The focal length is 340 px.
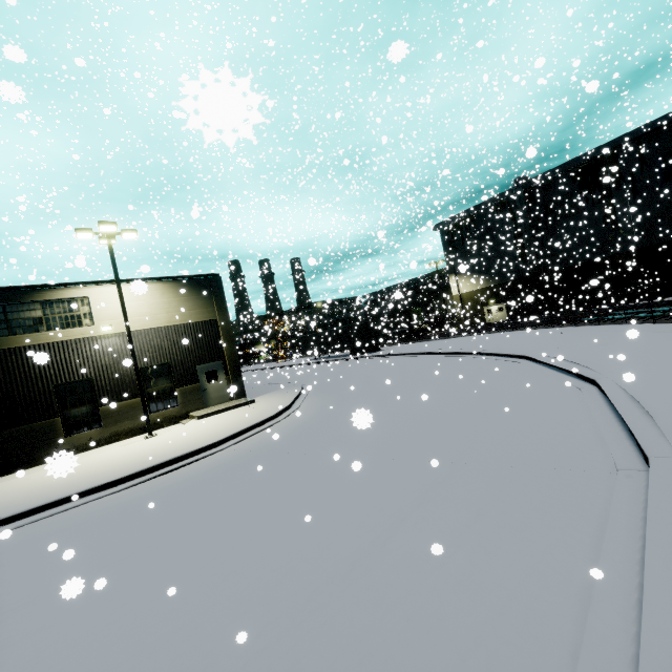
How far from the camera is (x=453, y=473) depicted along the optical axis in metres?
6.43

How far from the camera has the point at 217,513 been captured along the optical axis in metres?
6.76

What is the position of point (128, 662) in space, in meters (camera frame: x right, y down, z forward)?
(-2.23, 3.50, 3.61)

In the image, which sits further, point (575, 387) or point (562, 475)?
point (575, 387)

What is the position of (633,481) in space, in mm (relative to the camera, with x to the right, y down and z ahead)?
(4322, 2112, 4879)

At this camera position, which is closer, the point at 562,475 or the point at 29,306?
the point at 562,475

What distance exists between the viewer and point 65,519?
8055 mm

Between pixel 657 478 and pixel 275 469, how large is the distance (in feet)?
23.9

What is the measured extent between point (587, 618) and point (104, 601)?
19.3 ft

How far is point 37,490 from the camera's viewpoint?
32.9 feet

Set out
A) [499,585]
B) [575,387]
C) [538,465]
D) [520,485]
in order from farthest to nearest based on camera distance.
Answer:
[575,387], [538,465], [520,485], [499,585]

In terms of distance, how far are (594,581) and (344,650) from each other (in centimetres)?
264

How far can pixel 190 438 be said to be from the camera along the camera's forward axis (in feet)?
43.4

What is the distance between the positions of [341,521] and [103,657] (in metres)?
3.28

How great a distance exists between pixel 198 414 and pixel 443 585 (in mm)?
16153

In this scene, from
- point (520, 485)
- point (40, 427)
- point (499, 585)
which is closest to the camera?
point (499, 585)

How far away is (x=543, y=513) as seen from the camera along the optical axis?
4.68 metres

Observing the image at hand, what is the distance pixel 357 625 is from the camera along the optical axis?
3510 millimetres

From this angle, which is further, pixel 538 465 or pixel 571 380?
pixel 571 380

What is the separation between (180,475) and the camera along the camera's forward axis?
9.73 metres

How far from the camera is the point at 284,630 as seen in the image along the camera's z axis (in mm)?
3625

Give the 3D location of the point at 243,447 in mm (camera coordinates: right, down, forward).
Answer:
(-3118, 3752, 11273)

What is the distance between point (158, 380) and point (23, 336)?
5.89 meters
